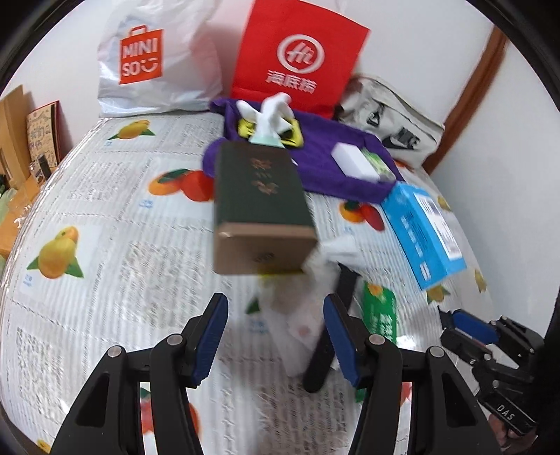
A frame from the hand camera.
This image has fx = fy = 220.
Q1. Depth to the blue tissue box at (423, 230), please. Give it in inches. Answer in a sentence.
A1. In this image, the depth of the blue tissue box at (423, 230) is roughly 9.6 in.

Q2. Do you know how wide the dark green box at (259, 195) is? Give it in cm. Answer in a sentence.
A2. The dark green box at (259, 195) is approximately 7.6 cm in width.

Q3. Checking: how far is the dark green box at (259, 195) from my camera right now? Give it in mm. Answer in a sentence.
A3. The estimated depth of the dark green box at (259, 195) from the camera is 166 mm.

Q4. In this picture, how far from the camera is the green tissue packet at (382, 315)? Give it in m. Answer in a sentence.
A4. The range from the camera to the green tissue packet at (382, 315) is 0.196 m.

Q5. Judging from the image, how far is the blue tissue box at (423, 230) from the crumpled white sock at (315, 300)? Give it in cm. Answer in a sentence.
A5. As the crow flies, the blue tissue box at (423, 230) to the crumpled white sock at (315, 300) is 18.3 cm.

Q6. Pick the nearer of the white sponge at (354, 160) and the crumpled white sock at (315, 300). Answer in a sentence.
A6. Of the two, the white sponge at (354, 160) and the crumpled white sock at (315, 300), the one nearest the camera is the crumpled white sock.

